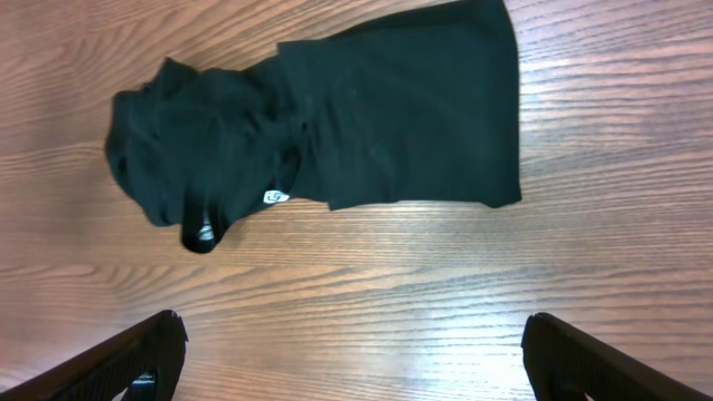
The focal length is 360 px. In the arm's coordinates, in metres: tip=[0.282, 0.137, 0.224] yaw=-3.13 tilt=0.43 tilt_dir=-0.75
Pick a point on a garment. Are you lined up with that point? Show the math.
Garment: at (368, 118)
Going straight down, the gripper lands at: (439, 204)
Offset right in the picture: about -0.057 m
Offset up in the picture: about 0.073 m
Picture right, in the arm's axes = (cos(yaw), sin(yaw)) = (cos(-3.13), sin(-3.13)) = (-1.000, -0.012)
Picture up, in the arm's axes = (-sin(yaw), cos(yaw)) = (0.012, -1.000)
Move = offset right * picture right + offset up * picture up = -0.057 * (-1.000, -0.012) + 0.073 * (0.012, -1.000) = (0.058, -0.072) m
Target = tip + move = (0.282, 0.137) + (0.058, -0.072) = (0.340, 0.065) m
Length of the move = sqrt(0.058^2 + (-0.072)^2) = 0.092 m
Lined up (within 0.02 m)? 0.092 >= 0.02, so no
